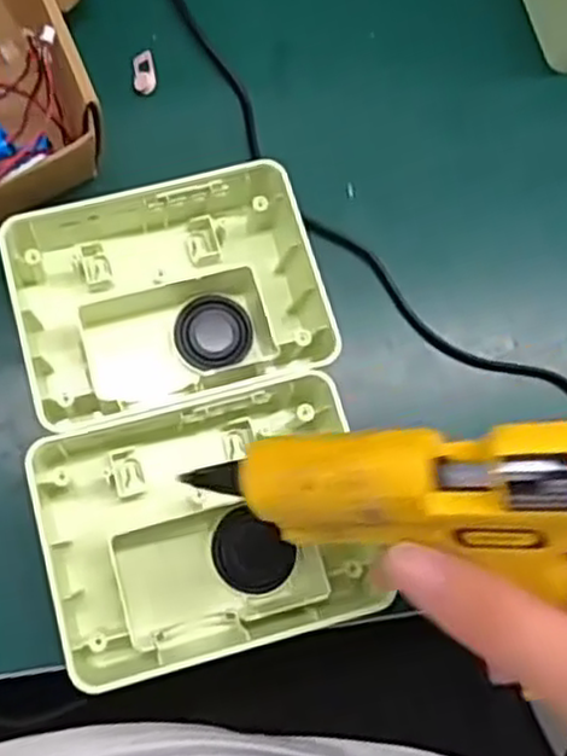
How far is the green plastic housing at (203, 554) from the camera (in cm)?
37.0
